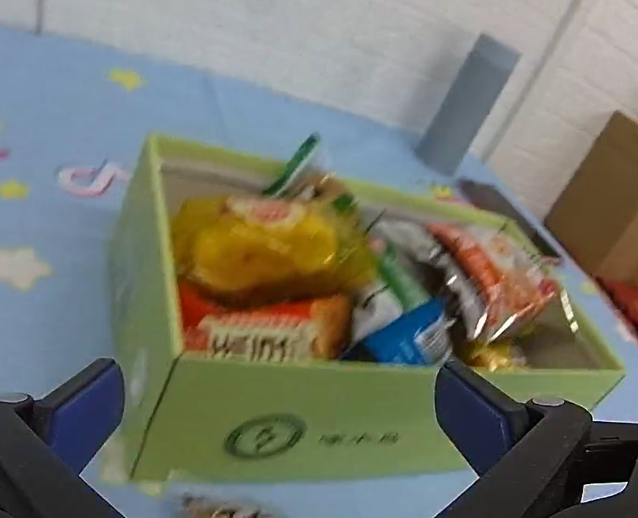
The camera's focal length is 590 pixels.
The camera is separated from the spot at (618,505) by 2.6 inches.
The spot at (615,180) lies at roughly 35.8 inches from the camera.
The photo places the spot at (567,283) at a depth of 25.7 inches.
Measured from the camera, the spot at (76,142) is 17.2 inches away.
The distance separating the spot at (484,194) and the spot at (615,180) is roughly 13.6 inches.
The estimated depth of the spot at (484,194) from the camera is 29.1 inches.
